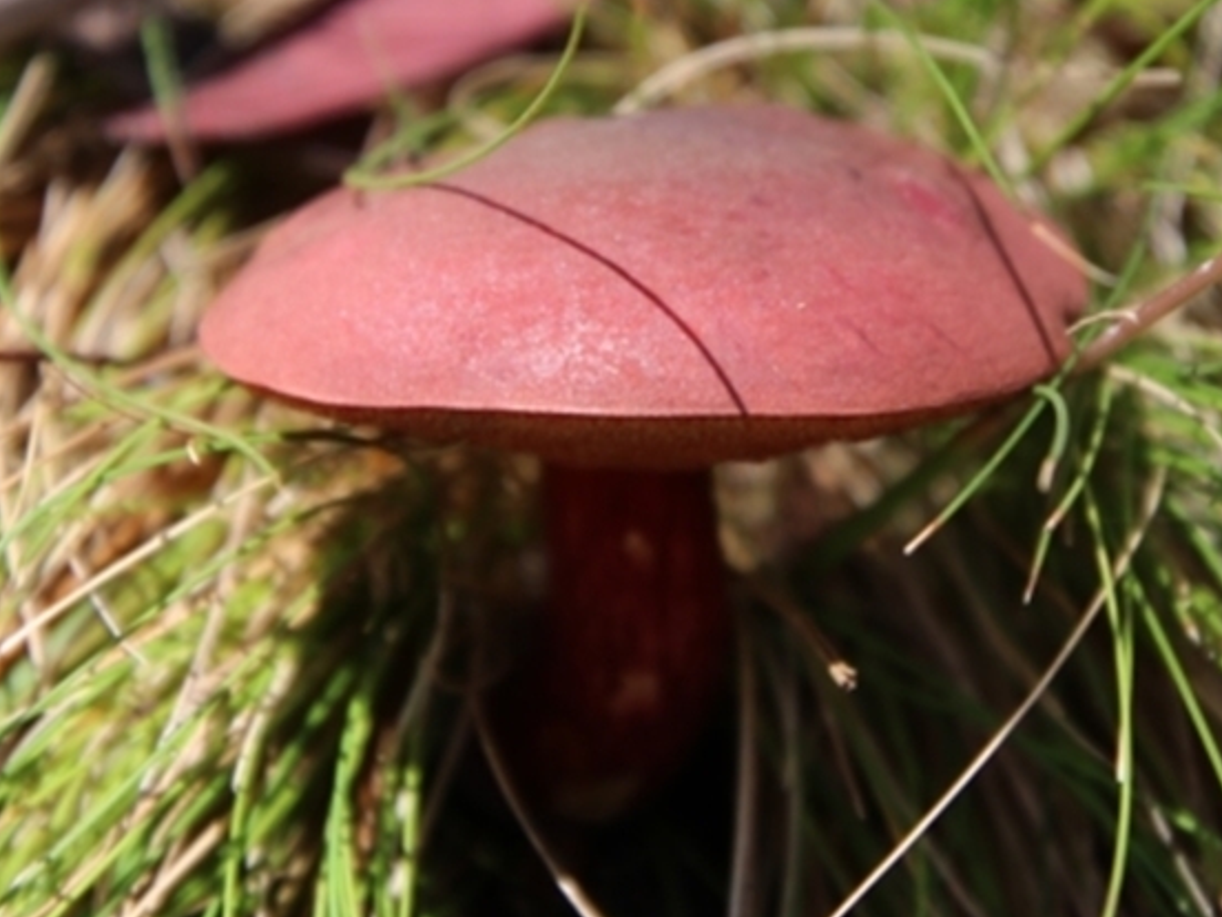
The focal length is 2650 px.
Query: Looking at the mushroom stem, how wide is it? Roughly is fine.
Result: 14 millimeters
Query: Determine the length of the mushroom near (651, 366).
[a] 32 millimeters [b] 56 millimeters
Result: [b]
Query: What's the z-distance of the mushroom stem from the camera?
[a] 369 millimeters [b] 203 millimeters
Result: [b]
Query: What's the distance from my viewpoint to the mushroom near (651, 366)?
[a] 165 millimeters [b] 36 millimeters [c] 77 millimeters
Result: [a]
